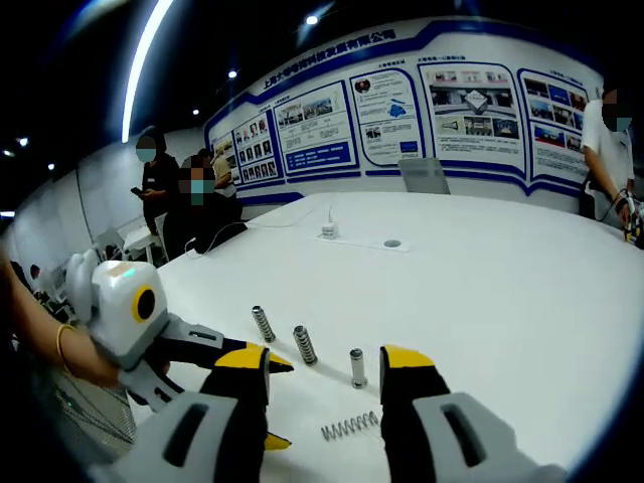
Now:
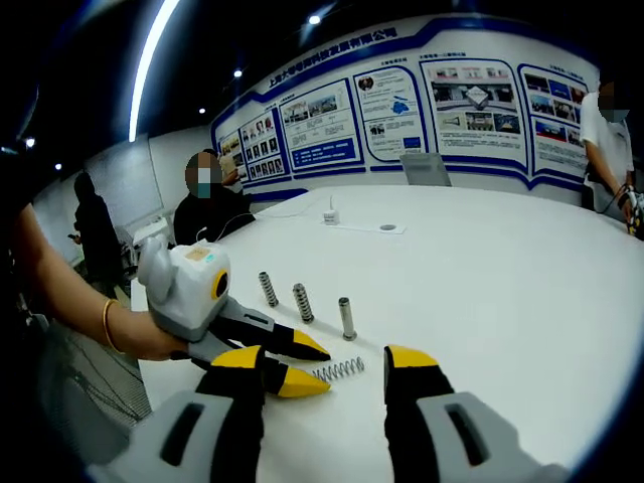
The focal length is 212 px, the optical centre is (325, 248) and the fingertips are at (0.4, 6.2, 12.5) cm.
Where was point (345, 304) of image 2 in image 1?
[358, 358]
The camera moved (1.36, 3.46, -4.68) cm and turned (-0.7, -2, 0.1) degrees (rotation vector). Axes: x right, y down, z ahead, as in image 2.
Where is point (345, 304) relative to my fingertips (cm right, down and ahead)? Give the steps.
In image 1: (358, 358)
Lens distortion: too large to triangulate
Depth ≈ 21.2 cm
Right of the camera = (x - centre x) × depth / focal length = (345 - 325) × 21.2 / 212 = 2.0 cm
Down from the camera = (y - centre y) × depth / focal length = (304 - 248) × 21.2 / 212 = 5.6 cm
Offset = (right, down, depth) - fingertips = (2.0, 5.6, 21.2) - (0.4, 6.2, 12.5) = (1.6, -0.6, 8.7) cm
If I closed now, would that point be between the fingertips? no
